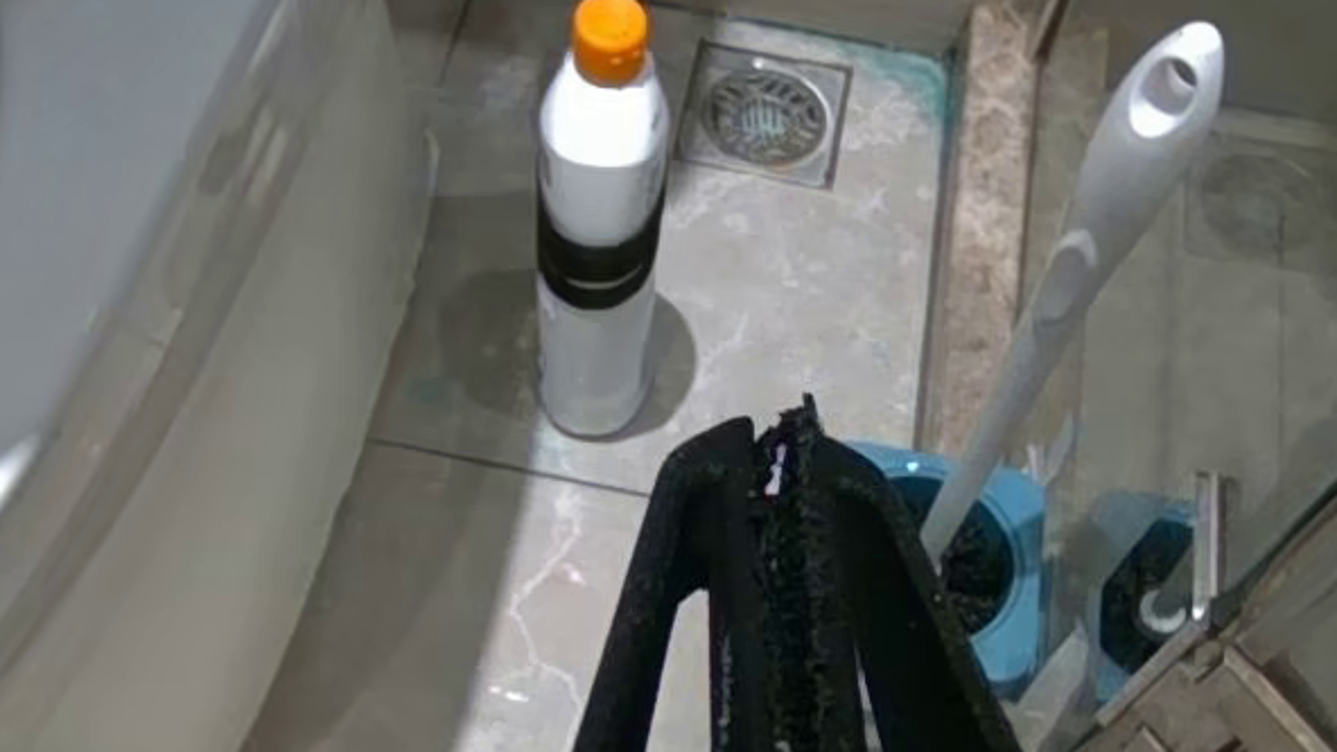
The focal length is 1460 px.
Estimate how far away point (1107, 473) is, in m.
0.55
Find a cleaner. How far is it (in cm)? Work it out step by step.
Position in the image: (604, 213)
Edges: (537, 212), (663, 214)
Apparent size = sqrt((663 - 537)**2 + (214 - 212)**2) = 126 px
True size ~ 5.7 cm
Depth = focal length * true size / apparent size = 1460 * 5.7 / 126 = 66.0 cm
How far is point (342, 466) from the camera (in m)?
0.78
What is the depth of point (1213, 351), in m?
0.47
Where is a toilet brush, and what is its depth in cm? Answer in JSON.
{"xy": [1094, 238], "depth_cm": 41.4}
